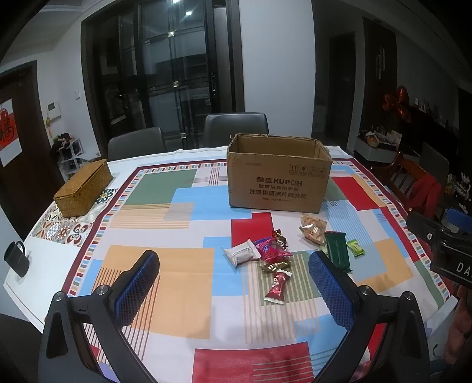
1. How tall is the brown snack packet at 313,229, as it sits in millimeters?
40
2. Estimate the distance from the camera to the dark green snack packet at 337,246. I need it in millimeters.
323
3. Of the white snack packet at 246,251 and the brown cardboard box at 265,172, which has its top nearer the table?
white snack packet
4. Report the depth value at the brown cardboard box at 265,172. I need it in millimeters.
387
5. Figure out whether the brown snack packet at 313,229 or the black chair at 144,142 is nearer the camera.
brown snack packet
